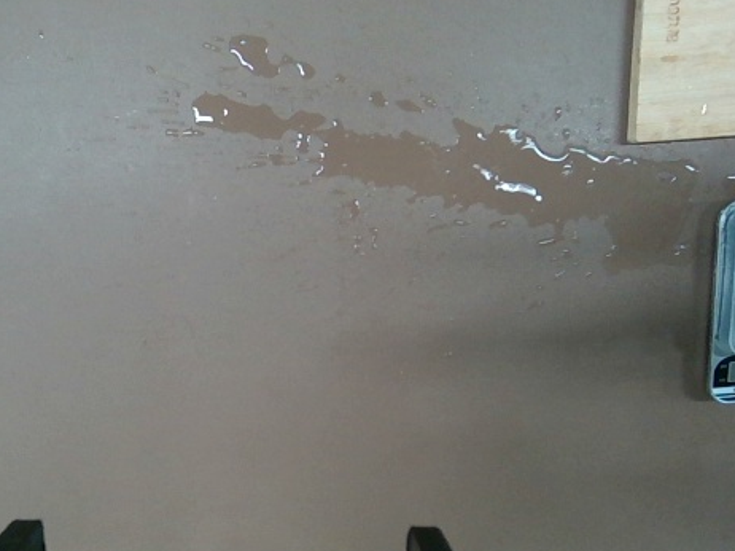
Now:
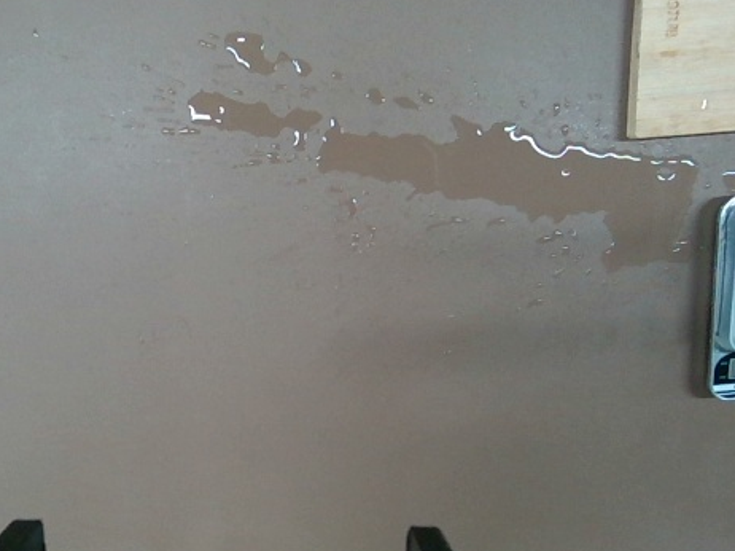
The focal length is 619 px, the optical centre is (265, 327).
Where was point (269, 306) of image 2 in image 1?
[271, 307]
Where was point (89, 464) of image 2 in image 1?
[91, 463]
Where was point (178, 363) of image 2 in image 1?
[181, 364]
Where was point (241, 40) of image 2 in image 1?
[244, 43]
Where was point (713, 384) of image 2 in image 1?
[713, 387]
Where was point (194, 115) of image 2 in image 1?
[198, 117]
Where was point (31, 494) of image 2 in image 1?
[31, 494]
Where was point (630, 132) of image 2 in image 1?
[631, 137]
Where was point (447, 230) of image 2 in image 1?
[449, 232]
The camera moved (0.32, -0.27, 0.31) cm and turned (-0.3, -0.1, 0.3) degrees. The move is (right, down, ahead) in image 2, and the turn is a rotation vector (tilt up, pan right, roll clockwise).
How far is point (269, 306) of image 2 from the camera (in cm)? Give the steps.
In image 1: (271, 307)
Lens distortion: small
Without the rotation = (271, 307) rotated by (0.3, 0.1, -0.3) degrees = (272, 304)
Shift in x = 272 - 269 = 3 px, too small to triangulate
Depth by eye ≈ 62.5 cm
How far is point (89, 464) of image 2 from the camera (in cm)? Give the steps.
In image 1: (91, 463)
Lens distortion: small
Without the rotation = (91, 463) rotated by (0.3, 0.1, -0.3) degrees = (93, 460)
Shift in x = 93 - 89 = 4 px, too small to triangulate
Depth by eye ≈ 67.3 cm
